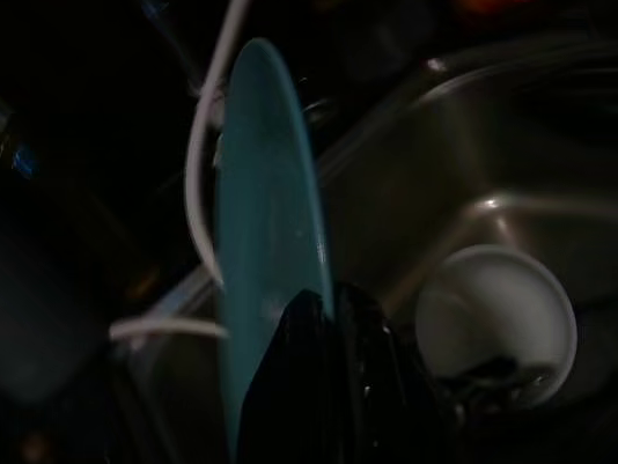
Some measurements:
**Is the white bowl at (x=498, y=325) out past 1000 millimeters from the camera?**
No

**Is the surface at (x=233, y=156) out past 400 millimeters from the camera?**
No

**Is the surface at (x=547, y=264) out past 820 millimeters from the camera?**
No

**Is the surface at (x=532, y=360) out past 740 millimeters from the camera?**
No

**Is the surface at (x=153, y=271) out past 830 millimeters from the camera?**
No

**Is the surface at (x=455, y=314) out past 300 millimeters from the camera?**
Yes

